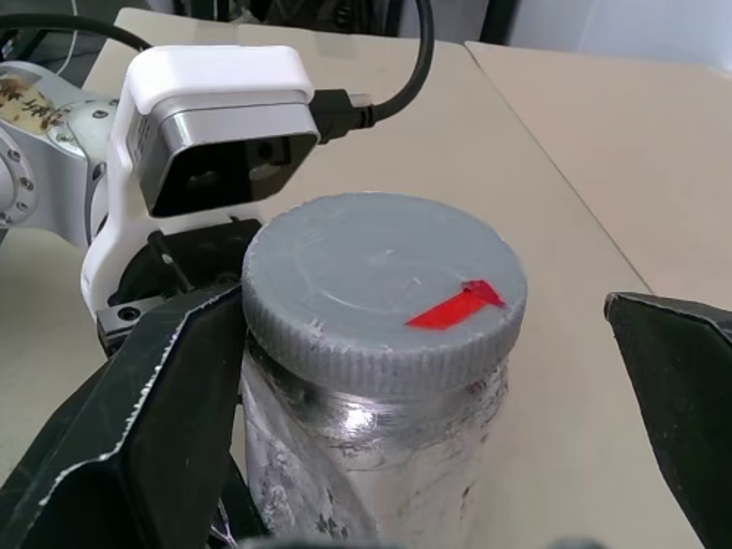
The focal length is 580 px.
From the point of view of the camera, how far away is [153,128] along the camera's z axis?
13.6 cm

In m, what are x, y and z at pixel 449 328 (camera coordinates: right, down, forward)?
(0.012, 0.008, 0.084)

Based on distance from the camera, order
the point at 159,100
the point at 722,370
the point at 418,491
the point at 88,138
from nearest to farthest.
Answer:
1. the point at 722,370
2. the point at 418,491
3. the point at 159,100
4. the point at 88,138

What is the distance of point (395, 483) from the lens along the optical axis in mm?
95

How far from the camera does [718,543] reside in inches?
2.87

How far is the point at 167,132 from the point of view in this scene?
0.437 feet

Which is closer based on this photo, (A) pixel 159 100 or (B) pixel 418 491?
(B) pixel 418 491

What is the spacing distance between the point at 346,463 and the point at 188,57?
0.100 metres

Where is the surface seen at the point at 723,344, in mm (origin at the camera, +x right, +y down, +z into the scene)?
(45, 9, 71)

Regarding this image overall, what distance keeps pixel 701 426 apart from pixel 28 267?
0.307m

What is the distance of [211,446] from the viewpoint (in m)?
0.083

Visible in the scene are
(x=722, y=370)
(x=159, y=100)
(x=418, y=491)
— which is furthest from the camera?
(x=159, y=100)

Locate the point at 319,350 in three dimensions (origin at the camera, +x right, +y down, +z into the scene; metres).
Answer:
(-0.006, 0.011, 0.082)

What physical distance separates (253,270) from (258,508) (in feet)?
0.201

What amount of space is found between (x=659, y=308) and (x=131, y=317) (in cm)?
12.9

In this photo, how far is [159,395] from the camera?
0.065 metres

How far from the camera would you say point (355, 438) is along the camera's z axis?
3.56 inches

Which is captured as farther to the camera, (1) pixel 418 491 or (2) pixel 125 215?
(2) pixel 125 215

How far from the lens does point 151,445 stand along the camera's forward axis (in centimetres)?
6.3

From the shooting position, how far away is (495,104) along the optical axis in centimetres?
54.7

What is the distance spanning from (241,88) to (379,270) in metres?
0.070
